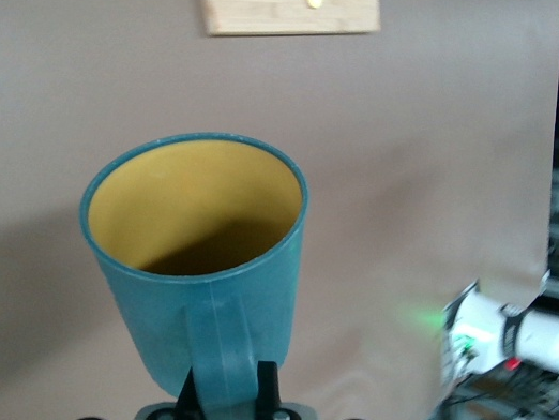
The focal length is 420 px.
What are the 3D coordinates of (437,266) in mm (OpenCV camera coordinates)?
(366, 131, 975)

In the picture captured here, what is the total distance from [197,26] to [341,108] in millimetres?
277

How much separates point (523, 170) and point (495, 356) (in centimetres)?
57.8

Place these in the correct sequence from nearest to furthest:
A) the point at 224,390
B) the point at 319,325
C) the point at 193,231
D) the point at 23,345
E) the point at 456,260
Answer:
the point at 224,390
the point at 193,231
the point at 23,345
the point at 319,325
the point at 456,260

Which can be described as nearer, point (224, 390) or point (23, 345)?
point (224, 390)

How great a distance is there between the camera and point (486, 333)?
1023mm

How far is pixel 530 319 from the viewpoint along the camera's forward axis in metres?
0.982

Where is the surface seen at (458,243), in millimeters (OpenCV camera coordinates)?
(442, 84, 1042)

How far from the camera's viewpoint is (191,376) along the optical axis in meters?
0.138

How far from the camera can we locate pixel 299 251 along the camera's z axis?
0.148 m

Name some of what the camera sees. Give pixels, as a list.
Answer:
- cup [197, 272]

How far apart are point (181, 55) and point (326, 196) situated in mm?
316

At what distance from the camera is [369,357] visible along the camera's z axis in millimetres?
824

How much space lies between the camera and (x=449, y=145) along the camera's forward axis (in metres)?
0.946

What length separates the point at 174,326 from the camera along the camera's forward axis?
12.9cm

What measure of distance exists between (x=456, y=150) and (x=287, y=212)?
2.975 feet

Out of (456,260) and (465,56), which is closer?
(465,56)

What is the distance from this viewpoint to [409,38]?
0.790 m
